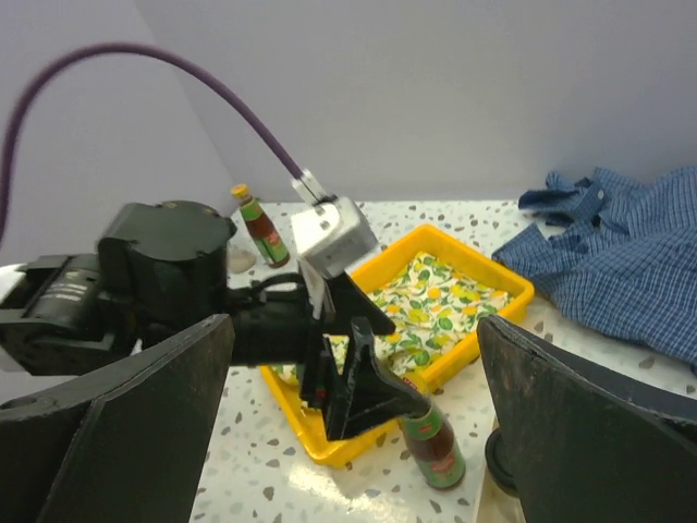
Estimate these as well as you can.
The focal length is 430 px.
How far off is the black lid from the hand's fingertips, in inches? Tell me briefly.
12.6 inches.
